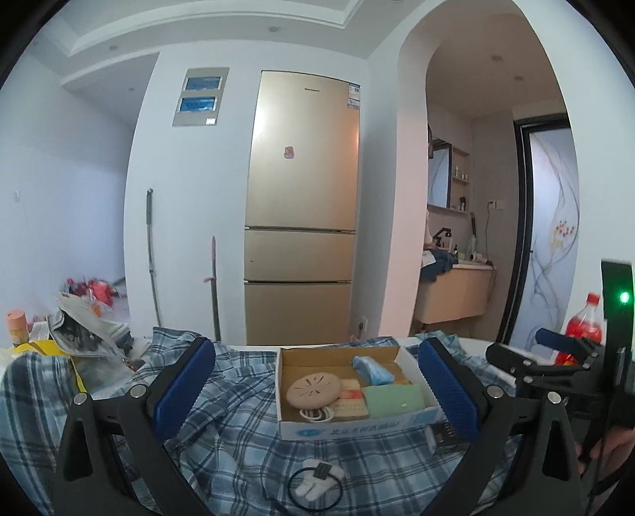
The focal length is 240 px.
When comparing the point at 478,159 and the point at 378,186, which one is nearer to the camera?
the point at 378,186

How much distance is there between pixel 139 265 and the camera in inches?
53.86

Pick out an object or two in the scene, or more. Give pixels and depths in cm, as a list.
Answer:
- round puff [314,391]: 30.8 cm

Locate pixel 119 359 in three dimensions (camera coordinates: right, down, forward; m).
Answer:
(-0.322, 0.149, 0.277)

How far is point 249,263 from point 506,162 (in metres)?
2.216

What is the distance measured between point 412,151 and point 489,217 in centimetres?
114.6

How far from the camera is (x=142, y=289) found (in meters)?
1.403

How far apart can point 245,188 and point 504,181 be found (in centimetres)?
211.6

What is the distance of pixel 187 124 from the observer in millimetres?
1268

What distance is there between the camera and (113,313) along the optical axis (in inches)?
75.15

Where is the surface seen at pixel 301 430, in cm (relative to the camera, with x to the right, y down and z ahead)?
(-2.0, 19.5, 24.6)

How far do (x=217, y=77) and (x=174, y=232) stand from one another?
3.805 feet

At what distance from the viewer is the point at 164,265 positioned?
1422 mm

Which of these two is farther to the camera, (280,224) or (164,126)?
(164,126)

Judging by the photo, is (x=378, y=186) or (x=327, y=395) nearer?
(x=327, y=395)

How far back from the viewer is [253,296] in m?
1.106

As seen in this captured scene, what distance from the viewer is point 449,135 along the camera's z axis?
5.692ft

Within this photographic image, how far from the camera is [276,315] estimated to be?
3.765 feet
